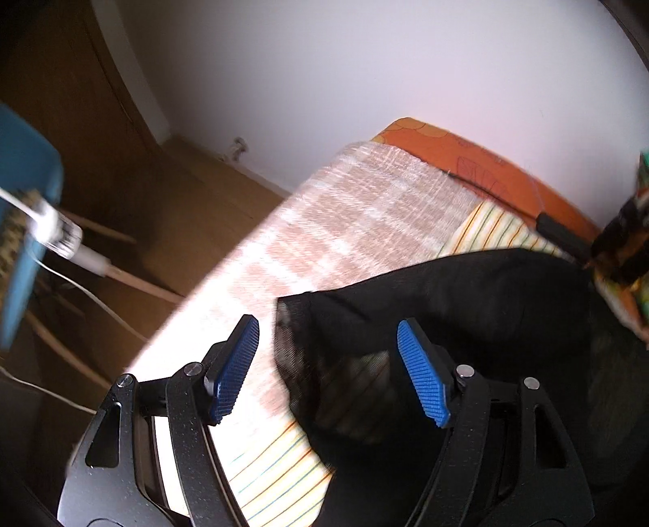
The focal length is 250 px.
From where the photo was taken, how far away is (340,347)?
137mm

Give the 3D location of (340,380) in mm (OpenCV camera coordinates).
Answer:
(11, 69, 129)

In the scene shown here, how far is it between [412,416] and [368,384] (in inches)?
1.29

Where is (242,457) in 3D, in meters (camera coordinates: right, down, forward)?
(-0.046, 0.118, 0.107)

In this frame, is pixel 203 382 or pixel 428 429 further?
pixel 428 429

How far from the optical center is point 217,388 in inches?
2.52

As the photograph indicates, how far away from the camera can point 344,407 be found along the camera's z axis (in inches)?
4.77

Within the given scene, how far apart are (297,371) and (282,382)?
11 mm

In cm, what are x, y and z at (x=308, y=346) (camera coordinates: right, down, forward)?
(-0.7, 5.1, 13.8)

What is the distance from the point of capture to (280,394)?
0.126 metres

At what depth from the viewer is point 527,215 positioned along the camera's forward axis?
0.534ft

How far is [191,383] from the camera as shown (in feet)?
0.201

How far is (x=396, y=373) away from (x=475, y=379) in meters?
0.071

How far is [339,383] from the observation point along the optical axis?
12.8cm

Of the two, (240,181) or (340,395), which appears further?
(240,181)

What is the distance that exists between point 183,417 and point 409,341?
0.085 meters

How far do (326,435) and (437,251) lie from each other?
0.136 meters

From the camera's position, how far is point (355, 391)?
0.125 metres

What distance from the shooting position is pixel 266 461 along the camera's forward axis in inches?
4.17

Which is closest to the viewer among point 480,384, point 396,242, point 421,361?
point 480,384

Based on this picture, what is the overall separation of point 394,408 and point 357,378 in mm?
28

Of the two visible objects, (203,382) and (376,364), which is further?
(376,364)

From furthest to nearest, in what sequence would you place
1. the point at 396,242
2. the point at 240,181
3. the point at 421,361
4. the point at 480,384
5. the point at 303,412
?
the point at 240,181 → the point at 396,242 → the point at 303,412 → the point at 421,361 → the point at 480,384
